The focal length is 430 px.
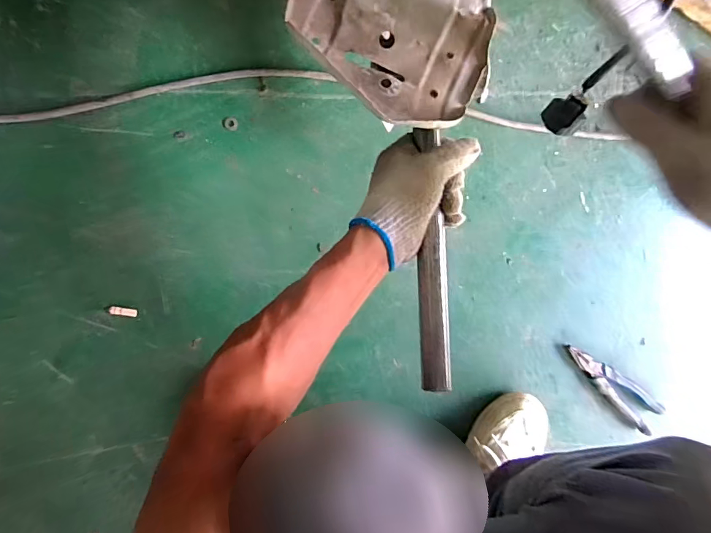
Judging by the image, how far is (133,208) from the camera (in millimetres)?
593

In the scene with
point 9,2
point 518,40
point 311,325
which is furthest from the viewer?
point 518,40

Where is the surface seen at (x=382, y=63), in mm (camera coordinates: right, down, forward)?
(23, -186, 393)

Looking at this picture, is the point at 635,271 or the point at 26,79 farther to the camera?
the point at 635,271

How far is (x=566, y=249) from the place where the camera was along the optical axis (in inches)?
28.61

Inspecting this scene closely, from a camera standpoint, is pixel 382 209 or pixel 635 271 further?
pixel 635 271

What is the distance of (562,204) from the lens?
728mm

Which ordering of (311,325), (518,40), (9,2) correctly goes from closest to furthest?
(311,325), (9,2), (518,40)

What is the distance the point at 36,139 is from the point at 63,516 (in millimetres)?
528

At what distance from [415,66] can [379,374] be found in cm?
44.2

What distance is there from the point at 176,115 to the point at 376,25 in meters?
0.354

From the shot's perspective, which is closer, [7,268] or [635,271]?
[7,268]

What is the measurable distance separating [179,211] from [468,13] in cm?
44.0

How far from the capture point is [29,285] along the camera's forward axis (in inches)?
22.53

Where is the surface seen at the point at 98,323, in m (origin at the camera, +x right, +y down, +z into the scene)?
(-0.372, 0.083, 0.587)

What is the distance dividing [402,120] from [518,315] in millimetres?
461

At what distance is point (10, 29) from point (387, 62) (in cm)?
54.4

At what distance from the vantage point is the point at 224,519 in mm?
265

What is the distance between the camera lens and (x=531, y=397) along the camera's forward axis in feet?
2.238

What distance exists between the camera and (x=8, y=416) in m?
0.561

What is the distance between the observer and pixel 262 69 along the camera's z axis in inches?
24.54

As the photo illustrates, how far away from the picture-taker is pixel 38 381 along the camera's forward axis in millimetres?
570

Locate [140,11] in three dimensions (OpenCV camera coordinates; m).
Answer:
(-0.310, -0.367, 0.589)
